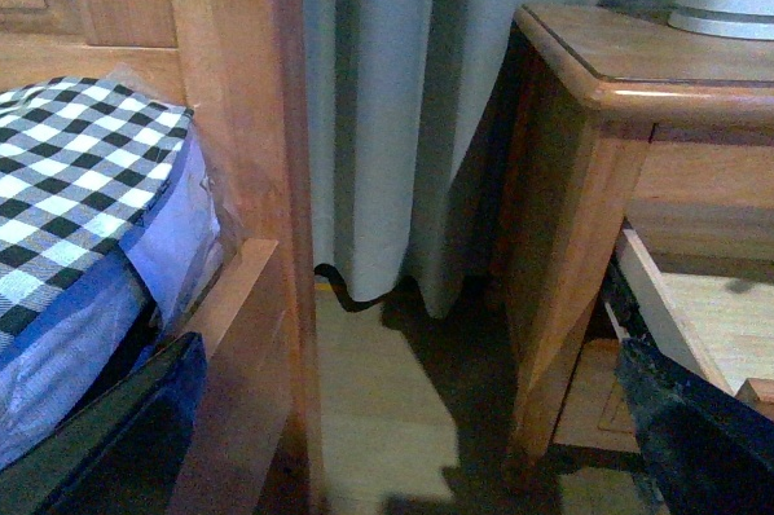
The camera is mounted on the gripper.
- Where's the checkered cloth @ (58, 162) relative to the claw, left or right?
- Pretty sure it's left.
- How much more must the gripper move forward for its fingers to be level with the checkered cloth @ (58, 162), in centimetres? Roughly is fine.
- Still 14 cm.
